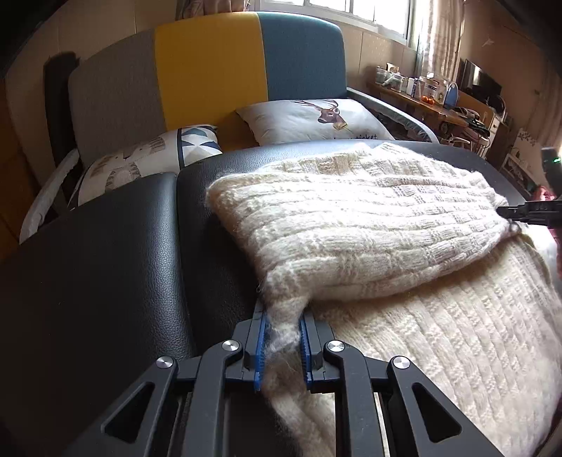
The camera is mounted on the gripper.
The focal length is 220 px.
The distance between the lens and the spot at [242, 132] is 0.70 m.
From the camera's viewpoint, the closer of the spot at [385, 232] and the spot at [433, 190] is the spot at [385, 232].
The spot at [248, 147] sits 0.73 m from the camera.
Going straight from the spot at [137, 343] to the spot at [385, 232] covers 0.20 m.
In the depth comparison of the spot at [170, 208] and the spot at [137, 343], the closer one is the spot at [137, 343].
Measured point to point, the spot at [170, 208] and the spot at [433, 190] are 0.30 m apart.
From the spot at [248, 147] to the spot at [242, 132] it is 0.06 m.
